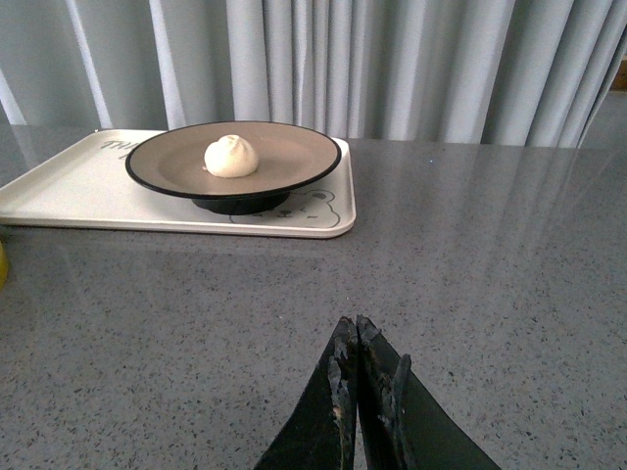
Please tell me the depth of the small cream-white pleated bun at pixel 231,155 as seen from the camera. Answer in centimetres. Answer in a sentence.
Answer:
From where the picture was taken, the small cream-white pleated bun at pixel 231,155 is about 41.8 cm away.
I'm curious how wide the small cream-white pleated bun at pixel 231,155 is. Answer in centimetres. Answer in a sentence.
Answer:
Side to side, the width of the small cream-white pleated bun at pixel 231,155 is about 5.9 cm.
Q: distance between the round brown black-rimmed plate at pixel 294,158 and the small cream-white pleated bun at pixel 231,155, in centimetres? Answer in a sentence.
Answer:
Measured point to point, the round brown black-rimmed plate at pixel 294,158 and the small cream-white pleated bun at pixel 231,155 are 8.7 cm apart.
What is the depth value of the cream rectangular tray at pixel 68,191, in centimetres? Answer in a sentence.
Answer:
The distance from the camera to the cream rectangular tray at pixel 68,191 is 45.6 cm.
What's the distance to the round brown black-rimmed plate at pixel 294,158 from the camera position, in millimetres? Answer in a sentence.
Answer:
The z-distance from the camera to the round brown black-rimmed plate at pixel 294,158 is 475 mm.
